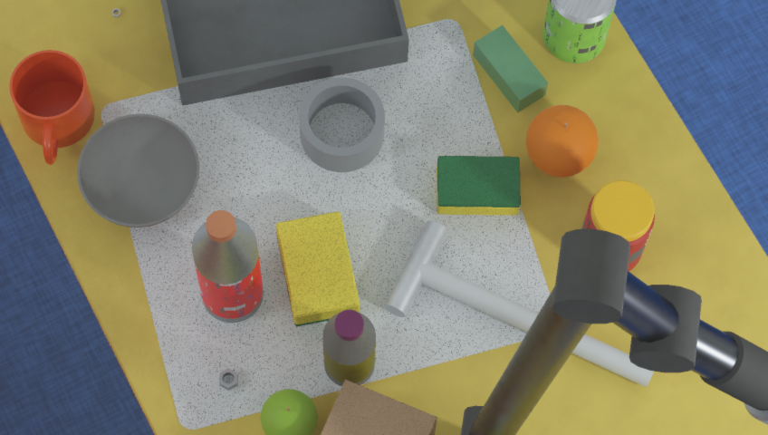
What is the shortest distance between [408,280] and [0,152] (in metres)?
1.131

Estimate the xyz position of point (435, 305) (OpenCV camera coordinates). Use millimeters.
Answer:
(57, 98, 2207)

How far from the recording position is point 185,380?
2.172 metres

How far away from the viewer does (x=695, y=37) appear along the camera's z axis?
3207mm

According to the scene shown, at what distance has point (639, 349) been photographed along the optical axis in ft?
5.302

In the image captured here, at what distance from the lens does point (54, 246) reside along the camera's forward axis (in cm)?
306.1

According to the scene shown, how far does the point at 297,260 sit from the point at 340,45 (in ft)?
0.927

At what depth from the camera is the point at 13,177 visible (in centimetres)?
310.2

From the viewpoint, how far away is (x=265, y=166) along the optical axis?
2.265m

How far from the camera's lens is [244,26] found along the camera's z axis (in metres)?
2.325

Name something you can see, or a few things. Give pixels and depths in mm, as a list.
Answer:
- bottle [227,267]: 2048 mm
- hammer [489,303]: 2183 mm

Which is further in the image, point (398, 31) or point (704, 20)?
point (704, 20)

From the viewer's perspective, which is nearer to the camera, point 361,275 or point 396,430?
point 396,430

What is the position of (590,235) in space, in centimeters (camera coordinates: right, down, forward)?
(15.8, 1.4, 152.6)

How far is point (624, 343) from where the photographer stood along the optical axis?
2.196 metres

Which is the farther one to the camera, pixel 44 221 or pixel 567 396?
pixel 44 221

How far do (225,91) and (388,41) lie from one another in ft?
0.646

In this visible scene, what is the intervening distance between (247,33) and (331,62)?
11.7 cm
